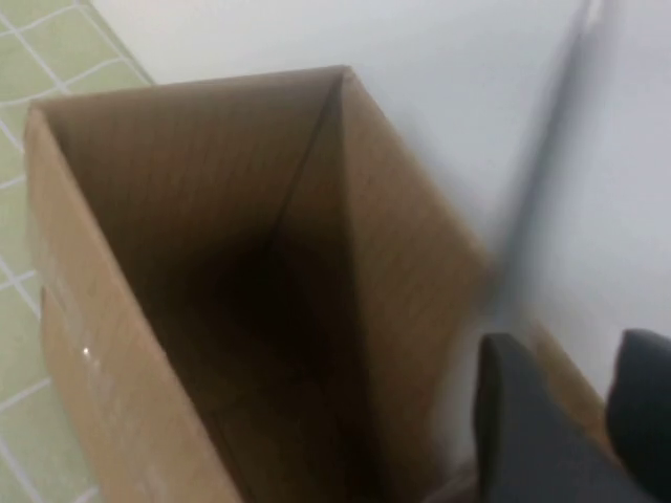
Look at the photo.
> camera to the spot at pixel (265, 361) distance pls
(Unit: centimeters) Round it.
39
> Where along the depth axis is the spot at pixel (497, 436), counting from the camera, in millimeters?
81
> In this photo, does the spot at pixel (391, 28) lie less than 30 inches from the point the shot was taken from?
yep
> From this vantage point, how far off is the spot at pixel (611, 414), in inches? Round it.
5
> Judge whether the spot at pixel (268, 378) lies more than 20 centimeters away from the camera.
yep
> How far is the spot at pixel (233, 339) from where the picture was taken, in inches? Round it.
16
